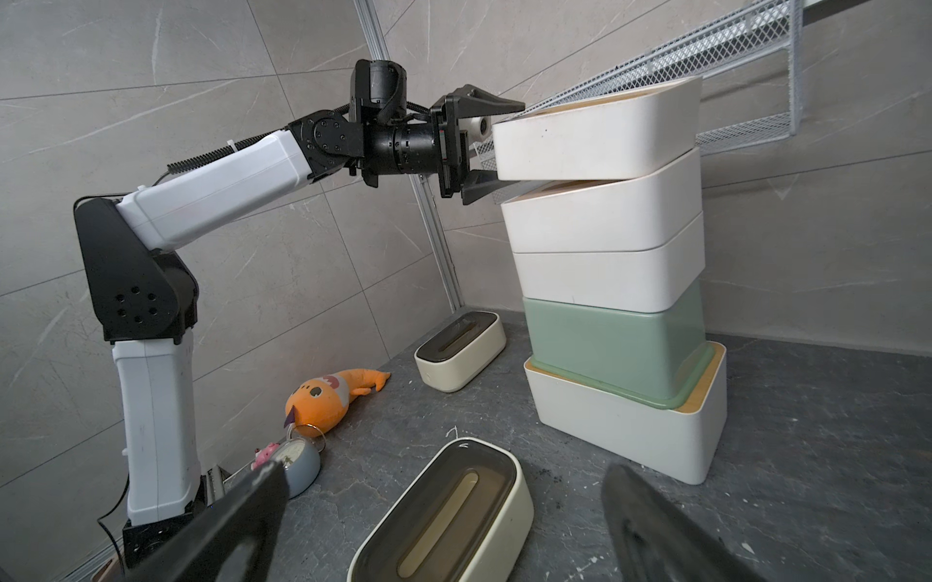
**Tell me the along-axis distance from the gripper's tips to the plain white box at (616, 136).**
23.3 cm

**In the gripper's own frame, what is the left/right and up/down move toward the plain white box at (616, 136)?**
right 13.6 cm / up 7.5 cm

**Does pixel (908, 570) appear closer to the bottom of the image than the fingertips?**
yes

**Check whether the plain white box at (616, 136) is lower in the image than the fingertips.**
no

